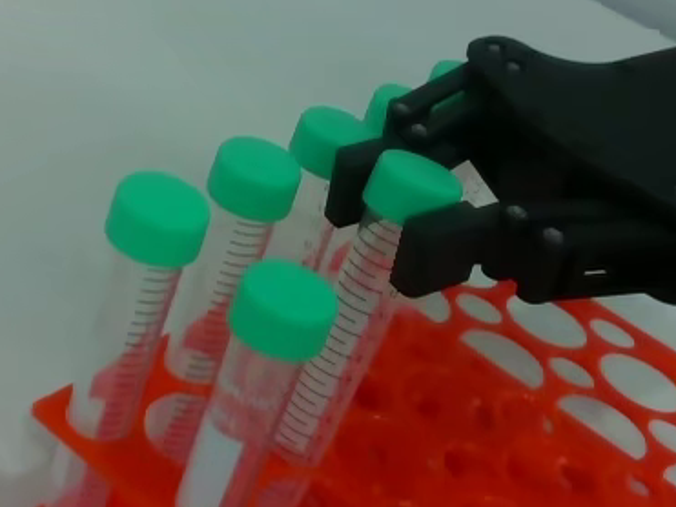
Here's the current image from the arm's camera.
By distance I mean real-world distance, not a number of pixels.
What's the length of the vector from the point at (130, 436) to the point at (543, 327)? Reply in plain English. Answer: They're about 8.0 inches apart.
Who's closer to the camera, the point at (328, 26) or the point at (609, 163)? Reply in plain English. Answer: The point at (609, 163) is closest.
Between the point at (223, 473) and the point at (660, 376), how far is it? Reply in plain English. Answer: My estimate is 9.8 inches.
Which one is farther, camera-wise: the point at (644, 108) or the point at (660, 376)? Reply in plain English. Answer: The point at (660, 376) sits farther back.
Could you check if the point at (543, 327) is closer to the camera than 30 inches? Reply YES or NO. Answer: YES
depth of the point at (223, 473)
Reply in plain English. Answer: Roughly 9.1 inches from the viewpoint.
